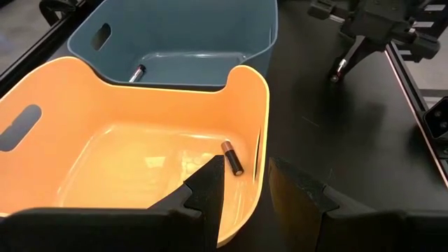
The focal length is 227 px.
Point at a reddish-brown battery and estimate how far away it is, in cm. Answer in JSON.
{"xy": [231, 157], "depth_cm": 29.8}
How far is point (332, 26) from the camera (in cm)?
57.0
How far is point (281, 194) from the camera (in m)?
0.087
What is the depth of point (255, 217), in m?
0.271
